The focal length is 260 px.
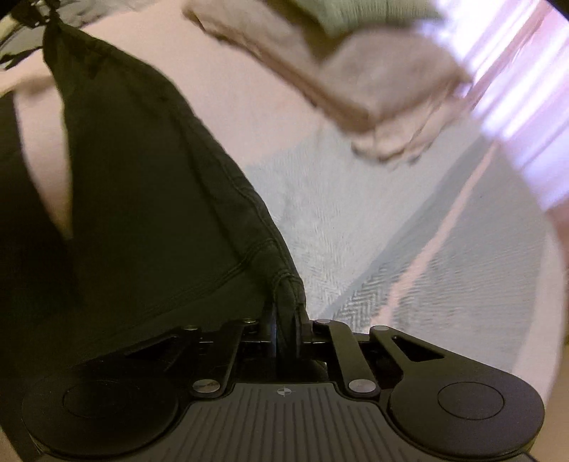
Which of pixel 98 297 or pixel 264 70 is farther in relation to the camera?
pixel 264 70

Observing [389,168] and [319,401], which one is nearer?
[319,401]

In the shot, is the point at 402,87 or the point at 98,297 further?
the point at 402,87

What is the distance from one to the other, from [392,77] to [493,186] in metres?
0.460

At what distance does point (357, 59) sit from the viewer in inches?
15.48

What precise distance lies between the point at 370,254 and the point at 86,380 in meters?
0.353

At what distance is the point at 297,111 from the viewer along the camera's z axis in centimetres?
44.5

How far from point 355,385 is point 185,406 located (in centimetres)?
4.1

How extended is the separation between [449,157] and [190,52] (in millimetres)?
679

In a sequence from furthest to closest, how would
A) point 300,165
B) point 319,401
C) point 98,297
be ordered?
point 300,165
point 98,297
point 319,401

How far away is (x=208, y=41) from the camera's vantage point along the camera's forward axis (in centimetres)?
50.6

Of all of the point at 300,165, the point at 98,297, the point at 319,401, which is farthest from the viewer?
the point at 300,165

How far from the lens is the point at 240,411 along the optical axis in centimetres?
5.1

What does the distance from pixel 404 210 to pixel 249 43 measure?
0.471 m

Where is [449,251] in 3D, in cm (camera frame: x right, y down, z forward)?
(30.1, 0.0, 40.6)

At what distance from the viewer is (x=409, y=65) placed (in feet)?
1.298

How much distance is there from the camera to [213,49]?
492mm

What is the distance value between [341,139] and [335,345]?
17.22 inches

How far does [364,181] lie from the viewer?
1.361ft

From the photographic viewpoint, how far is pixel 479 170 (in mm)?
570

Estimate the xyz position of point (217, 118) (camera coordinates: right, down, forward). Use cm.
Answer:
(-10.1, -21.5, 39.0)

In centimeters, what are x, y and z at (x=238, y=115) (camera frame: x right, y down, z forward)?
(-6.9, -22.8, 40.6)

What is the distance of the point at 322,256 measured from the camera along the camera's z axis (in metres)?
0.334
